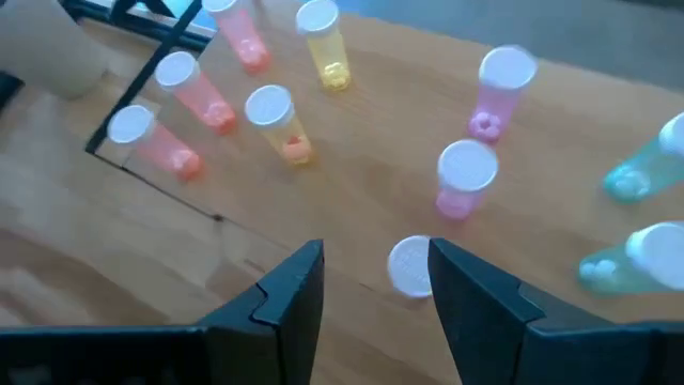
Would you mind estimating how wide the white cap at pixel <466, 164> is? 2.6 cm.
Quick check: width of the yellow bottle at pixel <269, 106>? 2.2 cm.
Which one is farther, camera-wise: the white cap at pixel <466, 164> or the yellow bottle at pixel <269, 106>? The yellow bottle.
